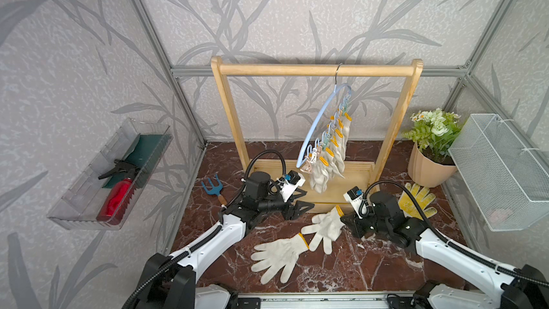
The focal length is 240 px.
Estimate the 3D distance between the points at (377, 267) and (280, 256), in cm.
34.6
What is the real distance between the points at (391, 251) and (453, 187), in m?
0.473
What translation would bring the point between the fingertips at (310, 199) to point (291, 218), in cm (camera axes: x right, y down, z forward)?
-6.0, 4.8, -5.4
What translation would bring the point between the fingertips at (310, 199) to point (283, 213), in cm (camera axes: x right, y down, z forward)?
-8.3, 3.3, -5.3
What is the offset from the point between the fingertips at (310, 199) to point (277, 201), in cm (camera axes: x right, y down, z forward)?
-10.0, -0.6, -7.8
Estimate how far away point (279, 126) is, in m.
1.211
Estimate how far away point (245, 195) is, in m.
0.652
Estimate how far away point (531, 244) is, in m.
0.723
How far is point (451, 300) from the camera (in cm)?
57.9
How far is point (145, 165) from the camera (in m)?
0.658
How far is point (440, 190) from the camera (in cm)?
104.6
